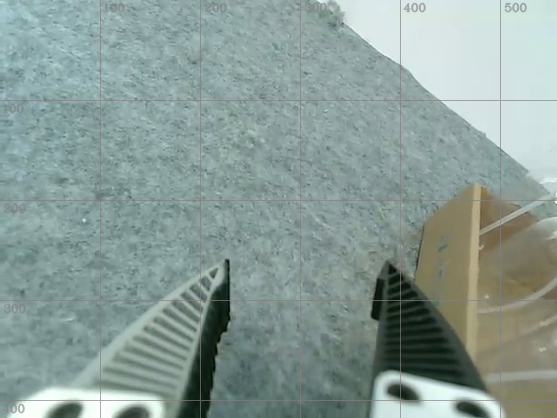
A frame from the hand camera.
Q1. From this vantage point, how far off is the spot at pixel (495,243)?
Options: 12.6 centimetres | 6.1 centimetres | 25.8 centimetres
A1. 25.8 centimetres

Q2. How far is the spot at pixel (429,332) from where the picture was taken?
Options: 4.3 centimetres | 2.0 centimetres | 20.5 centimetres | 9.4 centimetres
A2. 9.4 centimetres

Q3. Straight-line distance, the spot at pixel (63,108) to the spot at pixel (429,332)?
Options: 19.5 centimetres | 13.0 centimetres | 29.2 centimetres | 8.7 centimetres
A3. 19.5 centimetres

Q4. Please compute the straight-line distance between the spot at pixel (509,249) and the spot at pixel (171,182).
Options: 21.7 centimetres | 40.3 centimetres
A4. 21.7 centimetres

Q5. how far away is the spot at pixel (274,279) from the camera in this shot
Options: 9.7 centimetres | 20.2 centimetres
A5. 20.2 centimetres

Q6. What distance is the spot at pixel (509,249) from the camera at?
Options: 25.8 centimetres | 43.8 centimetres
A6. 25.8 centimetres

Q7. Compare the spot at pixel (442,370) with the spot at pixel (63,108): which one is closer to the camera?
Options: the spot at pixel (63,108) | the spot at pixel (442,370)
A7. the spot at pixel (442,370)

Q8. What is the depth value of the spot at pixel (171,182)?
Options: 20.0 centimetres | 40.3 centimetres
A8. 20.0 centimetres

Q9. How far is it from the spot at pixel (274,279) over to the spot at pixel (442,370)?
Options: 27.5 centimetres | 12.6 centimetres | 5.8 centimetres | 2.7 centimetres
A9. 12.6 centimetres

